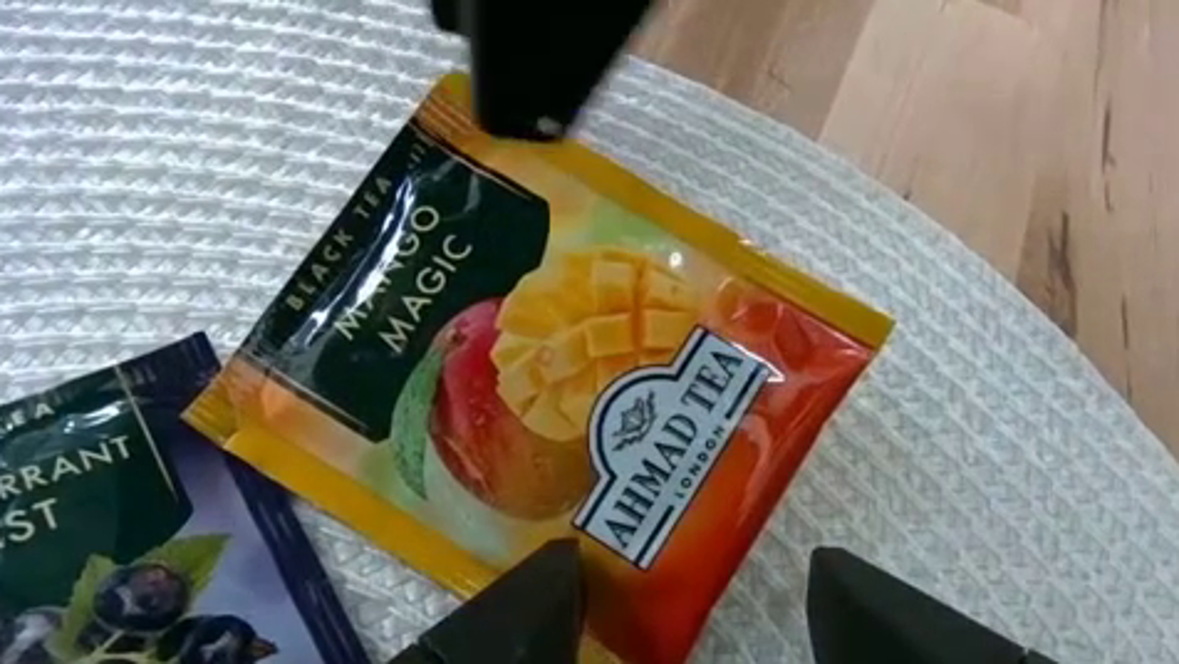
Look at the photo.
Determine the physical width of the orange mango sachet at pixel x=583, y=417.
7.2 centimetres
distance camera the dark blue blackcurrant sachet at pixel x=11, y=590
8.8 centimetres
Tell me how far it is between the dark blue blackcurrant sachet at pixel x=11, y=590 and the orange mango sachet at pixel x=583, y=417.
6.8 centimetres
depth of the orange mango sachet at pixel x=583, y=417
10.4 centimetres
